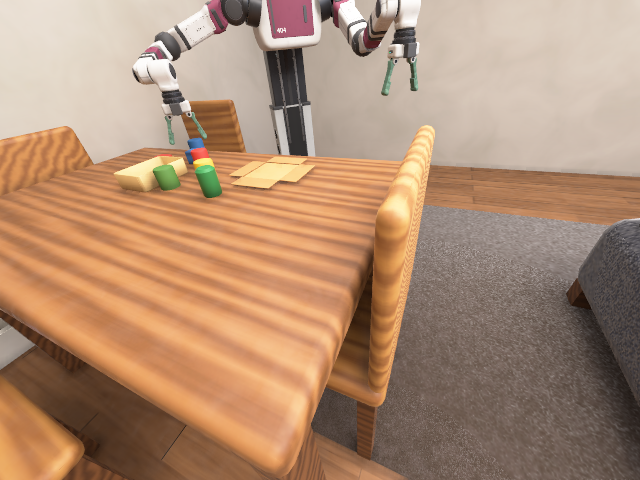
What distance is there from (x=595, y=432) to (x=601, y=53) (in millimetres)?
2545

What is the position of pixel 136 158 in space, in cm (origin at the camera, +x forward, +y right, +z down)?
(116.4, -84.0, -37.3)

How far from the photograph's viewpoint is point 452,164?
2.69 meters

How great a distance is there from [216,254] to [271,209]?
19.2 centimetres

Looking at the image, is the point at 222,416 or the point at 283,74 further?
the point at 283,74

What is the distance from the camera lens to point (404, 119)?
2.63m

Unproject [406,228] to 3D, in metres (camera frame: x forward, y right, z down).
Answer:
(0.290, 0.099, -0.013)

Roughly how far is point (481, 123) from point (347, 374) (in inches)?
107.08

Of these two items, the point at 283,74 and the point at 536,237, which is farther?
the point at 536,237

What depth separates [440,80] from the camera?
2335 millimetres

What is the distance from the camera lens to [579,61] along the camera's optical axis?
1.94 metres

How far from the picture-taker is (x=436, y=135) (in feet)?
8.53

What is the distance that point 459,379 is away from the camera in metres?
0.98

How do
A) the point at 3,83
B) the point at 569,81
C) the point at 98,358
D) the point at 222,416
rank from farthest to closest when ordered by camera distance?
the point at 569,81 > the point at 3,83 > the point at 98,358 > the point at 222,416

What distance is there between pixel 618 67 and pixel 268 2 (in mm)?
2593

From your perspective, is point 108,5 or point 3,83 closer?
point 3,83

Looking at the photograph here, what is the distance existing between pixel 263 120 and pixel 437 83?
1.72 metres

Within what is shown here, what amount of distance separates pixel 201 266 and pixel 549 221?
2205 mm

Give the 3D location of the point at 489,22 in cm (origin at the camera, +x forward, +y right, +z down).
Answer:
(200.8, 133.9, -171.8)

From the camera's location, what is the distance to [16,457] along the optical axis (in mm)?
499

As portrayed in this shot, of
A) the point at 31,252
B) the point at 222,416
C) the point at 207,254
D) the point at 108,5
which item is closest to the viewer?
the point at 222,416

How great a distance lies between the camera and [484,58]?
213.6cm

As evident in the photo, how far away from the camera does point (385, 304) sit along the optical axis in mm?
361
